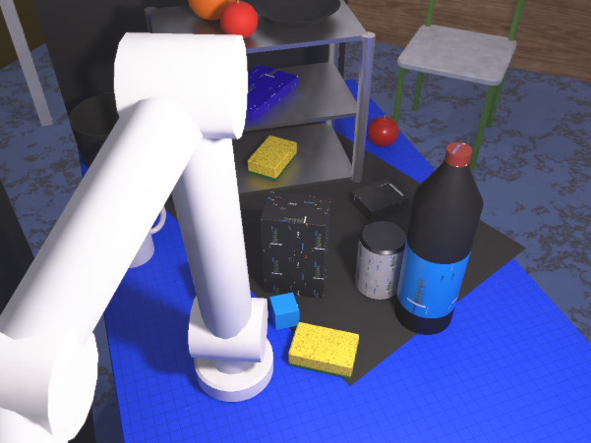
> I need to know which is nearer the camera, the block at (x=284, y=310) or the spot at (x=266, y=174).
The block at (x=284, y=310)
> I need to know which is nearer the camera, the box at (x=266, y=89) or the sponge at (x=324, y=350).
The sponge
> I need to know which is nearer the camera, the bottle at (x=439, y=244) or the spot at (x=424, y=49).
The bottle at (x=439, y=244)
> I need to know which is nearer the camera, the spot at (x=172, y=88) or the spot at (x=442, y=277).
The spot at (x=172, y=88)
> I need to know which is nearer the camera, the spot at (x=404, y=221) or the spot at (x=399, y=317).
The spot at (x=399, y=317)
> At what distance from the camera does the spot at (x=236, y=299) appear, in centimetres?
About 69.4cm
